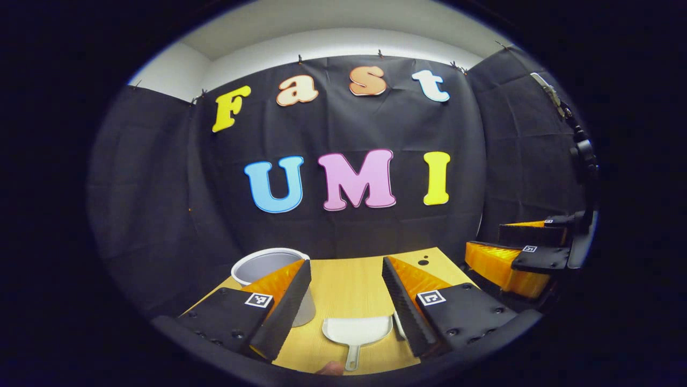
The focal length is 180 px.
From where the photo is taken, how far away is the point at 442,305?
5.2cm

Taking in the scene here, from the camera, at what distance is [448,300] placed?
5.5 centimetres

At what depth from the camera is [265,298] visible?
6.5 cm

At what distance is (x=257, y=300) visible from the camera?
62 mm

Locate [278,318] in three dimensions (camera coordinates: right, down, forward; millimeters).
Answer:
(-30, 65, 54)

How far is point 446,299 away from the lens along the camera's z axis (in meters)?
0.056

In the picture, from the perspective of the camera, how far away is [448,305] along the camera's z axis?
5.1 cm

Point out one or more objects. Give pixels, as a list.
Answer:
- bench (349,284)

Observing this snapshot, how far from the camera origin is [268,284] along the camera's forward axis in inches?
3.48

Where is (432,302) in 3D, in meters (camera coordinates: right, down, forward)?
(0.042, 0.058, 0.057)

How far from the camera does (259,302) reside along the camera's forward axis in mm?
60
